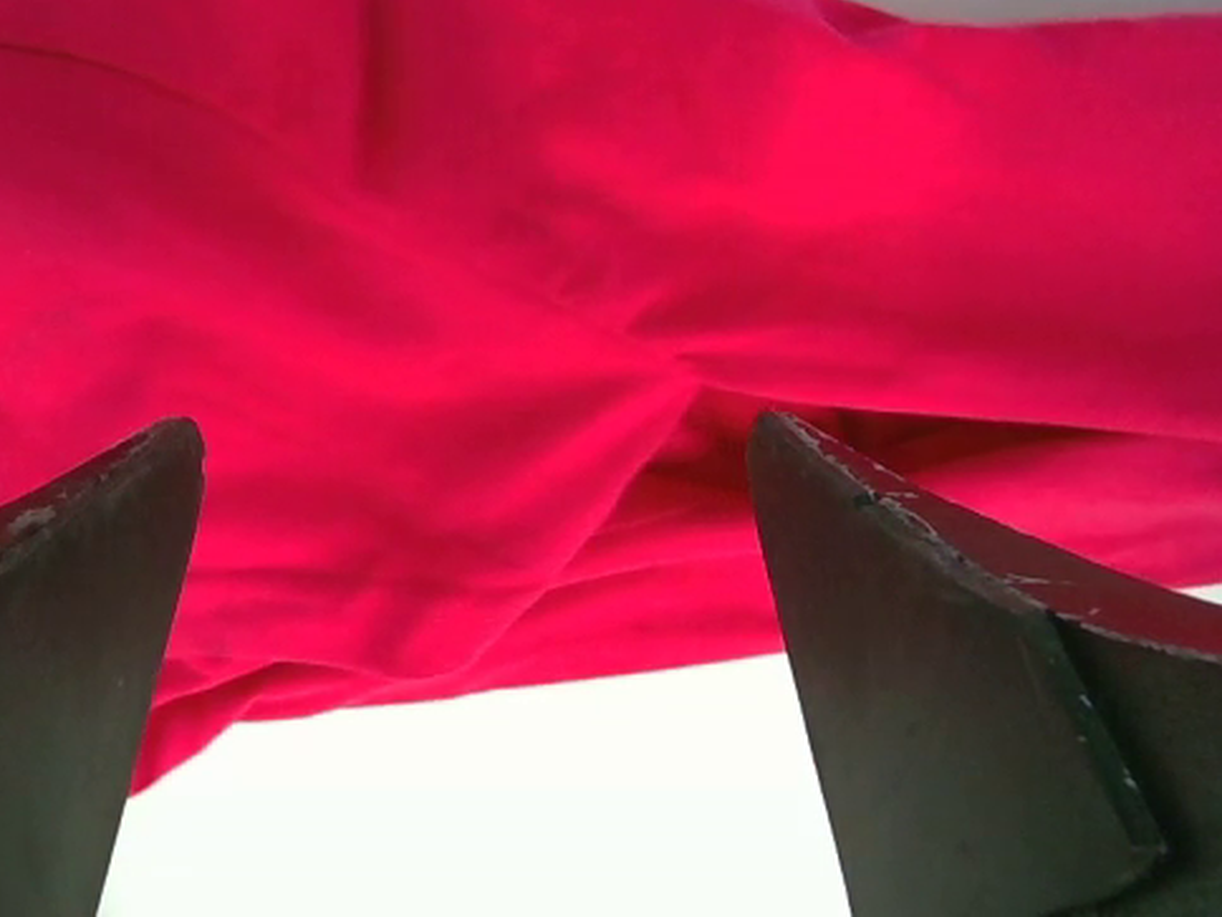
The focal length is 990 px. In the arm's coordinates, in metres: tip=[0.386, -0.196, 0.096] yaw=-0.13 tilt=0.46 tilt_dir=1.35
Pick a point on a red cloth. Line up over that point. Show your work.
Red cloth: pixel (470, 221)
Spot straight below the gripper: (460, 294)
Gap right in the image ≈ 0.002 m
Gap up in the image ≈ 0.015 m
Image right, in the arm's axes = (cos(yaw), sin(yaw)) = (cos(-0.13), sin(-0.13)) = (0.992, -0.130)
Image up, in the arm's axes = (-sin(yaw), cos(yaw)) = (0.130, 0.992)
Move = gap right · image right + gap up · image up = 0.002 · (0.992, -0.130) + 0.015 · (0.130, 0.992) = (0.004, 0.015) m
New position = tip + move = (0.386, -0.196) + (0.004, 0.015) = (0.390, -0.181) m
Distance to move = √(0.004² + 0.015²) = 0.016 m
Already lined up (within 0.02 m)? 0.016 < 0.02, so yes
